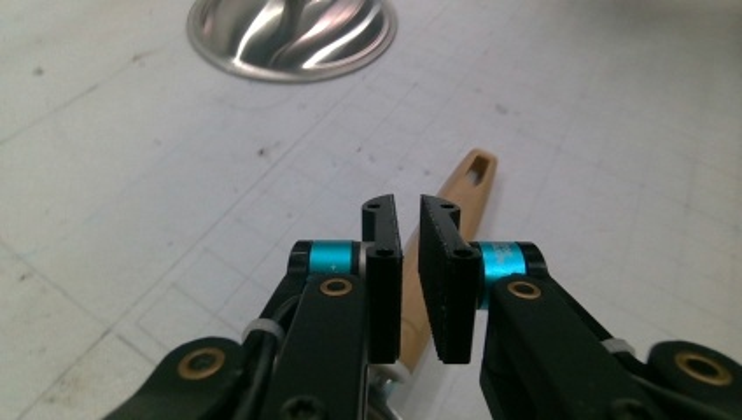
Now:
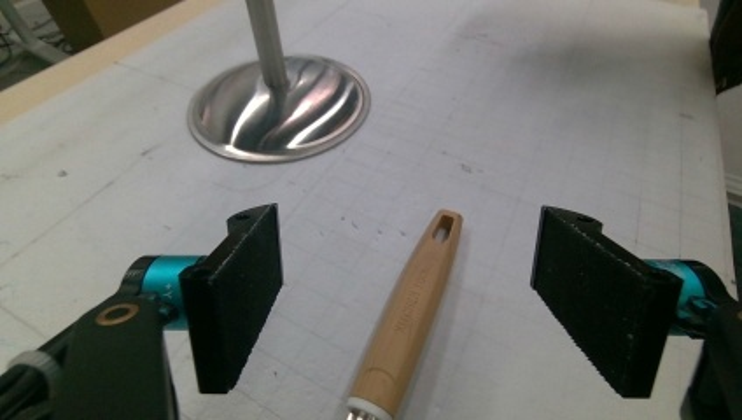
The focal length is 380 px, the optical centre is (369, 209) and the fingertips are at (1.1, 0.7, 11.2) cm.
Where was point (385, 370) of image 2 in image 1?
[408, 319]
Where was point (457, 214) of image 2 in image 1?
[493, 156]
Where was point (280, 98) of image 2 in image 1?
[295, 13]
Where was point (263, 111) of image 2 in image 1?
[275, 24]
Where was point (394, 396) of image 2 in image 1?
[415, 349]
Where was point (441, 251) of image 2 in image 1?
[474, 195]
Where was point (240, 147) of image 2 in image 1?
[248, 62]
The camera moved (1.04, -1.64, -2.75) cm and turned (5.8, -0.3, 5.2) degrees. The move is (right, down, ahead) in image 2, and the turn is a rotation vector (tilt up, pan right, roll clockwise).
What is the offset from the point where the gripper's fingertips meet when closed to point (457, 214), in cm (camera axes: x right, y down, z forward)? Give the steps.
Same point in image 1: (493, 156)
Lens distortion: small
Corrected for the turn = (493, 156) rotated by (-5.8, 0.3, -5.2) degrees = (490, 184)
Disparity in x = 490 - 457 = 33 px
Pixels from centre = 490 - 369 = 121 px
Depth = (focal length * move right - pixels from centre * move ahead) / disparity = (380 * 1.04 - 121 * (-2.75)) / 33 = (395.2 - (-332.75)) / 33 = 727.95 / 33 = 22.1 cm
Right of the camera = (x - centre x) * depth / focal length = (457 - 369) * 22.1 / 380 = 5.1 cm
Down from the camera = (y - centre y) * depth / focal length = (214 - 209) * 22.1 / 380 = 0.3 cm
From the fingertips = (right, down, depth) - fingertips = (5.1, 0.3, 22.1) - (1.1, 0.7, 11.2) = (4.0, -0.4, 10.9) cm
Between the fingers? no
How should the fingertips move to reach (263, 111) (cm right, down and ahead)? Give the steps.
Same point in image 1: (275, 24)
Lens distortion: small
Corrected for the turn = (275, 24) rotated by (-5.8, 0.3, -5.2) degrees = (267, 78)
Disparity in y = 78 - 111 = -33 px
Pixels from centre = 78 - 209 = -131 px
Depth = (focal length * move down - pixels from centre * move ahead) / disparity = (380 * (-1.64) - (-131) * (-2.75)) / (-33) = (-623.2 - 360.25) / (-33) = -983.45 / (-33) = 29.8 cm
Right of the camera = (x - centre x) * depth / focal length = (263 - 369) * 29.8 / 380 = -8.3 cm
Down from the camera = (y - centre y) * depth / focal length = (111 - 209) * 29.8 / 380 = -7.7 cm
From the fingertips = (right, down, depth) - fingertips = (-8.3, -7.7, 29.8) - (1.1, 0.7, 11.2) = (-9.4, -8.4, 18.6) cm
Between the fingers? no
